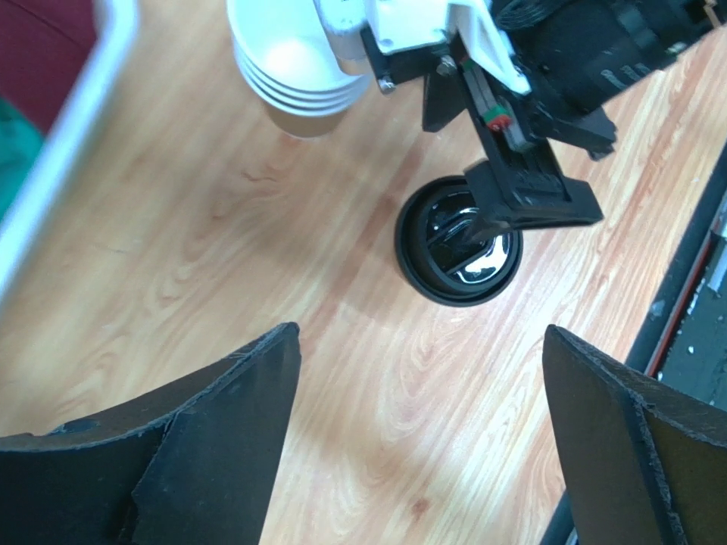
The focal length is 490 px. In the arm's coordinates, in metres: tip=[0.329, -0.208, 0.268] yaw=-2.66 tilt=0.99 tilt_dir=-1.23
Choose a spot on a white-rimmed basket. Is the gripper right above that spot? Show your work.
White-rimmed basket: pixel (39, 204)
Spot straight below the gripper: (353, 329)
Error right in the picture ~ -0.179 m
Error up in the picture ~ 0.066 m
Picture right, in the arm's axes = (cos(yaw), sin(yaw)) = (cos(-2.66), sin(-2.66)) = (-0.886, -0.463)
Picture up, in the arm's axes = (-sin(yaw), cos(yaw)) = (0.463, -0.886)
Move = error right * picture right + error up * picture up = -0.179 * (-0.886, -0.463) + 0.066 * (0.463, -0.886) = (0.189, 0.024) m
New position = tip + move = (0.329, -0.208) + (0.189, 0.024) = (0.518, -0.184) m
Distance to move = sqrt(0.189**2 + 0.024**2) = 0.191 m
Lined up (within 0.02 m)? 0.191 >= 0.02, so no
